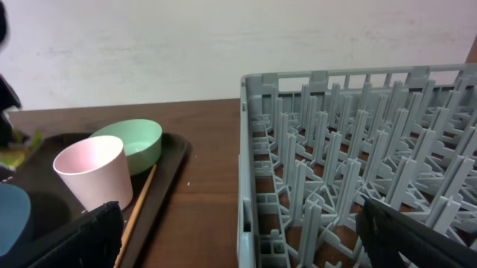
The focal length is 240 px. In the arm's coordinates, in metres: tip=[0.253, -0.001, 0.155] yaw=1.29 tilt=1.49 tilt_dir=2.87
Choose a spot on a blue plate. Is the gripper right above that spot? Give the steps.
Blue plate: pixel (16, 205)
Where the gripper would land: below the picture
Error right in the picture ~ -0.282 m
Error up in the picture ~ 0.143 m
Picture right, in the arm's axes = (cos(yaw), sin(yaw)) = (cos(1.29), sin(1.29)) = (0.277, 0.961)
Picture up, in the arm's axes = (-sin(yaw), cos(yaw)) = (-0.961, 0.277)
Move = error right * picture right + error up * picture up = -0.282 * (0.277, 0.961) + 0.143 * (-0.961, 0.277) = (-0.216, -0.231) m
New position = tip + move = (0.253, -0.001) + (-0.216, -0.231) = (0.037, -0.232) m
Distance to move = sqrt((-0.216)**2 + (-0.231)**2) = 0.316 m
Lined up (within 0.02 m)? 0.316 >= 0.02, so no
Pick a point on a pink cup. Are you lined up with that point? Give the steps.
Pink cup: pixel (88, 173)
Where the gripper would land: below the picture
Error right in the picture ~ -0.164 m
Error up in the picture ~ 0.131 m
Picture right, in the arm's axes = (cos(yaw), sin(yaw)) = (cos(1.29), sin(1.29)) = (0.277, 0.961)
Picture up, in the arm's axes = (-sin(yaw), cos(yaw)) = (-0.961, 0.277)
Move = error right * picture right + error up * picture up = -0.164 * (0.277, 0.961) + 0.131 * (-0.961, 0.277) = (-0.171, -0.121) m
New position = tip + move = (0.253, -0.001) + (-0.171, -0.121) = (0.082, -0.122) m
Distance to move = sqrt((-0.171)**2 + (-0.121)**2) = 0.209 m
Lined up (within 0.02 m)? 0.209 >= 0.02, so no
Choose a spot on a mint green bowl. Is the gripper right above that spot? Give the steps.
Mint green bowl: pixel (138, 131)
Where the gripper would land: below the picture
Error right in the picture ~ -0.191 m
Error up in the picture ~ 0.312 m
Picture right, in the arm's axes = (cos(yaw), sin(yaw)) = (cos(1.29), sin(1.29)) = (0.277, 0.961)
Picture up, in the arm's axes = (-sin(yaw), cos(yaw)) = (-0.961, 0.277)
Move = error right * picture right + error up * picture up = -0.191 * (0.277, 0.961) + 0.312 * (-0.961, 0.277) = (-0.353, -0.097) m
New position = tip + move = (0.253, -0.001) + (-0.353, -0.097) = (-0.100, -0.098) m
Distance to move = sqrt((-0.353)**2 + (-0.097)**2) = 0.366 m
Lined up (within 0.02 m)? 0.366 >= 0.02, so no
